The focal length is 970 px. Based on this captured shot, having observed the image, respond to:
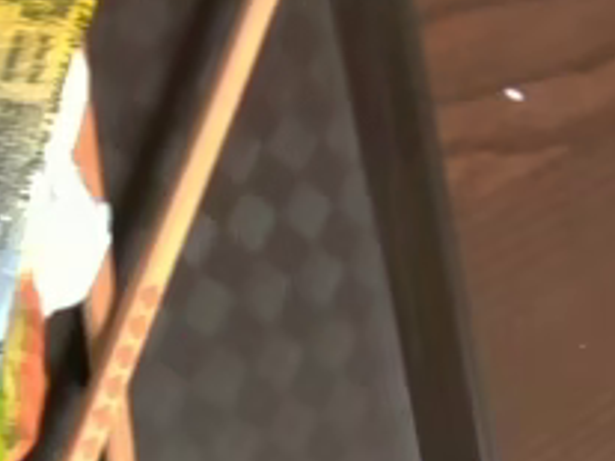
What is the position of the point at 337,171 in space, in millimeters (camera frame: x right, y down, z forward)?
(7, -15, 264)

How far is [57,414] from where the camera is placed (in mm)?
206

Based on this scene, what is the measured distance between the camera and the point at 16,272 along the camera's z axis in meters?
0.157

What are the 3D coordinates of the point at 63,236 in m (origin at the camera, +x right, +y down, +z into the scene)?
(-0.049, 0.001, 0.192)

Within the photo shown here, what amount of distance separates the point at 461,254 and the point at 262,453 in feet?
0.288

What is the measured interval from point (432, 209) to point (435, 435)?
63 mm

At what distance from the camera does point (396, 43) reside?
268 mm

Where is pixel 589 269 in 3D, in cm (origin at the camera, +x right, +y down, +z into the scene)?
(8.9, 1.4, 32.4)

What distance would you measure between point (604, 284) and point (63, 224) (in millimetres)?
199

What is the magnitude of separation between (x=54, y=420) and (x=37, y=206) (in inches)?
2.48

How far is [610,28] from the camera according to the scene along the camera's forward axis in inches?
13.28

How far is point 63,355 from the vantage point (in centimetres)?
20.8

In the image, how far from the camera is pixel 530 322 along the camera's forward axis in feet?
1.006

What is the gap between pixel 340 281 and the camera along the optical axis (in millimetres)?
262

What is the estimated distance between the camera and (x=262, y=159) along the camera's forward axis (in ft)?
0.826

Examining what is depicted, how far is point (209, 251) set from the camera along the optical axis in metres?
0.240
